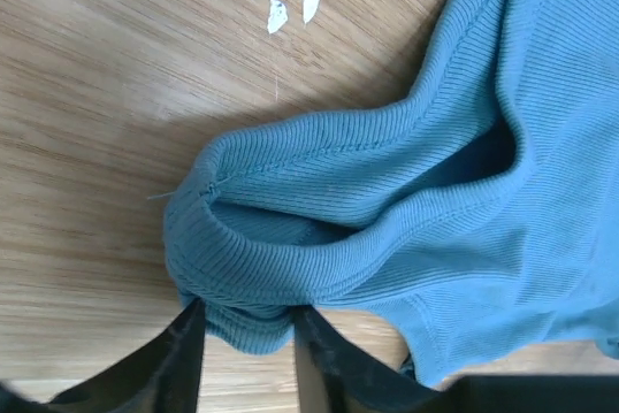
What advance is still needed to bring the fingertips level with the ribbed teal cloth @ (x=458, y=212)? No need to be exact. 4 cm
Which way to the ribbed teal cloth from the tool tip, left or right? Right
